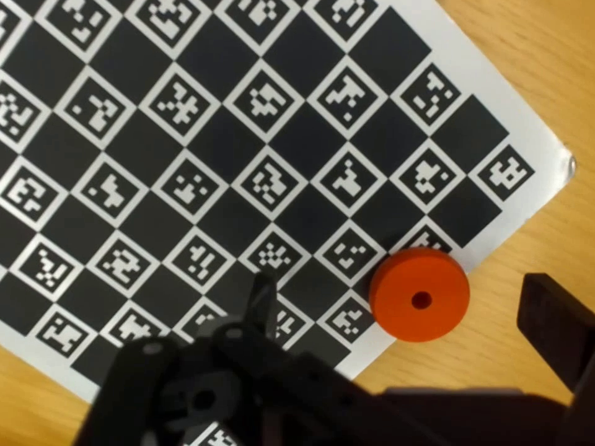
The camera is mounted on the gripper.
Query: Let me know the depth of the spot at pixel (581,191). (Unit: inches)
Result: Maybe 7.2 in.
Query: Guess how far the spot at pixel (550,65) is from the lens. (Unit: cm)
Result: The camera is 17.1 cm from the spot at pixel (550,65).
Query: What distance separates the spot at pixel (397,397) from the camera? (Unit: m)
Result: The spot at pixel (397,397) sits about 0.094 m away.
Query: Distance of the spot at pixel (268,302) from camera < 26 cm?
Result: Yes.
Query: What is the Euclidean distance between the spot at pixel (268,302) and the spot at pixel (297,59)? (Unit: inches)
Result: Around 3.1 in, point to point.
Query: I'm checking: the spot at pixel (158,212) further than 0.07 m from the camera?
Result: Yes.
